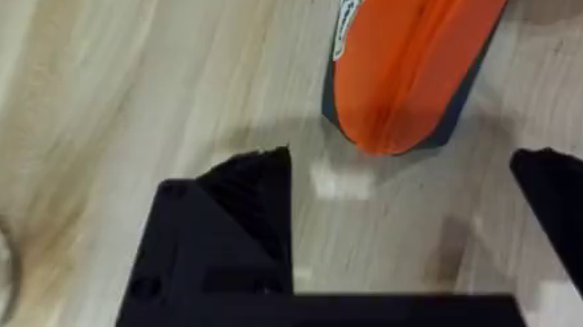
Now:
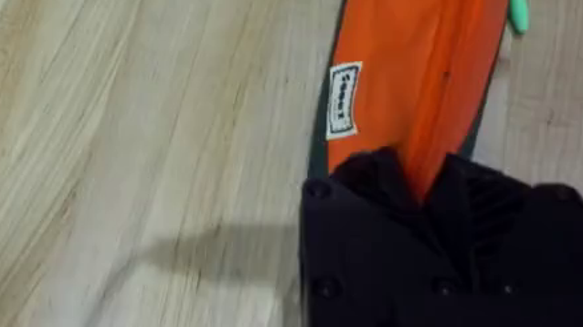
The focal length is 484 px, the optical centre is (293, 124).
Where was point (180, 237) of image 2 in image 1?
[215, 136]
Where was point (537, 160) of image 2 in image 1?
[538, 87]
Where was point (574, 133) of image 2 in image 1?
[579, 62]
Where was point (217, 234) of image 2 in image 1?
[246, 136]
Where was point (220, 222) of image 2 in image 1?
[248, 125]
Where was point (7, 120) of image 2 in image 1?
[71, 29]
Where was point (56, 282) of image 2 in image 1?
[117, 166]
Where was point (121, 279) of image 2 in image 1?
[168, 167]
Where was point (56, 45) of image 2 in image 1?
out of view
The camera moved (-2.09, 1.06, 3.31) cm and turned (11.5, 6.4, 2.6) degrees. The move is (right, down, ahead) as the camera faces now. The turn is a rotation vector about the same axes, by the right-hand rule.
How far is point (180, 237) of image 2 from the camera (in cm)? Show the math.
Same point in image 1: (215, 136)
Lens distortion: small
Corrected for the turn = (215, 136) rotated by (-11.5, -6.4, -2.6) degrees = (158, 242)
Shift in x = 158 − 180 = -22 px
Pixels from centre = 158 − 293 = -135 px
Depth = (focal length × move right − pixels from centre × move ahead) / shift = (484 × (-2.09) − (-135) × 3.31) / (-22) = (-1011.56 − (-446.85)) / (-22) = -564.71 / (-22) = 25.7 cm
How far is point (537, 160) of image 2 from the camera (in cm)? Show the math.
Same point in image 1: (538, 87)
Lens distortion: small
Corrected for the turn = (538, 87) rotated by (-11.5, -6.4, -2.6) degrees = (474, 175)
Shift in x = 474 − 537 = -63 px
Pixels from centre = 474 − 293 = 181 px
Depth = (focal length × move right − pixels from centre × move ahead) / shift = (484 × (-2.09) − 181 × 3.31) / (-63) = (-1011.56 − 599.11) / (-63) = -1610.67 / (-63) = 25.6 cm
